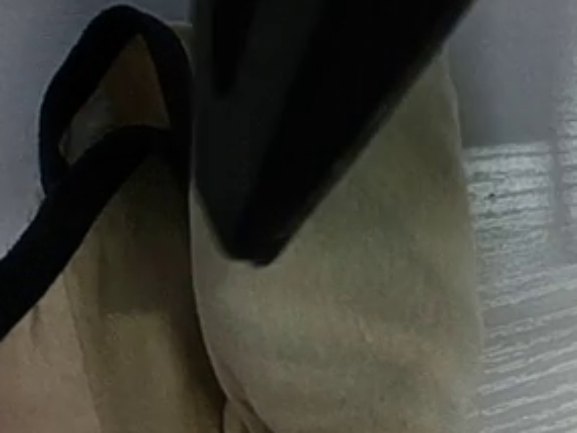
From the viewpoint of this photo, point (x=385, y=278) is 3.3 in away.
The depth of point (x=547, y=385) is 4.8 in.
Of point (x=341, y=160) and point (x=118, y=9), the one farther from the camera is point (x=118, y=9).
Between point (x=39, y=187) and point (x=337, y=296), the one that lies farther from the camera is point (x=39, y=187).
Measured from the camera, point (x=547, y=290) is 4.8 in away.
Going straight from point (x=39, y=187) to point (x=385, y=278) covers 2.5 in.
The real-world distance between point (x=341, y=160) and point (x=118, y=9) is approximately 2.6 in.
